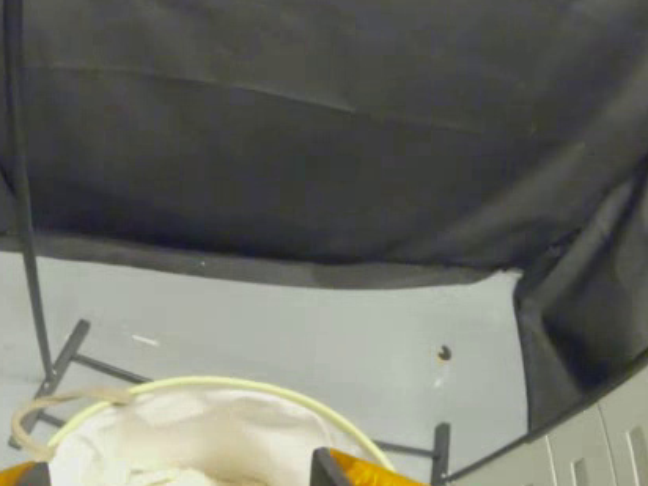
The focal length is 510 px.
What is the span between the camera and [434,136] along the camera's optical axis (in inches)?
43.69

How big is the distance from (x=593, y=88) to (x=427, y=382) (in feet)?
3.00

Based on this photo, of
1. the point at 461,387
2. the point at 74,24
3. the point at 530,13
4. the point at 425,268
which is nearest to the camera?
the point at 74,24

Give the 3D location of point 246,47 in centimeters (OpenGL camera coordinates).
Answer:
(-12.8, 41.5, -87.3)

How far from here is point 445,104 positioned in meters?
1.05

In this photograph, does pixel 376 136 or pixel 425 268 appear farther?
pixel 425 268

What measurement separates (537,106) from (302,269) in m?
0.75

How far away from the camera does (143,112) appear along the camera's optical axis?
0.92 meters

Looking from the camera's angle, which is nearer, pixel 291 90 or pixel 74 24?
pixel 74 24

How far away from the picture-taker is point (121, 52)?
819 millimetres

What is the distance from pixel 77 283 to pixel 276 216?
1.620 feet

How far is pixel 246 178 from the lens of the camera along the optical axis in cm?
108.7

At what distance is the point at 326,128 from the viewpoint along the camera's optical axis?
1.04 m

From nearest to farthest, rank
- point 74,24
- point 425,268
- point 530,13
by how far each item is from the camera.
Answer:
point 74,24, point 530,13, point 425,268

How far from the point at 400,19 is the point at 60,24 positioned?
2.125 feet

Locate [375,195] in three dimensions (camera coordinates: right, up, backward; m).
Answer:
(0.126, 0.126, -1.204)

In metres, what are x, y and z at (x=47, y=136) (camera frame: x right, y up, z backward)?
(-0.559, 0.255, -0.900)

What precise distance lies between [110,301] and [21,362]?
253 millimetres

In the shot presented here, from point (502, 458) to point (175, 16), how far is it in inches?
43.98

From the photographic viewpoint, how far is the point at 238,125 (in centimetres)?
98.8

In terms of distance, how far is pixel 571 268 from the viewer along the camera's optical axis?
1.47m

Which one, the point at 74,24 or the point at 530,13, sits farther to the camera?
the point at 530,13

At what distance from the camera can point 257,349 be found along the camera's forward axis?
107.7 centimetres
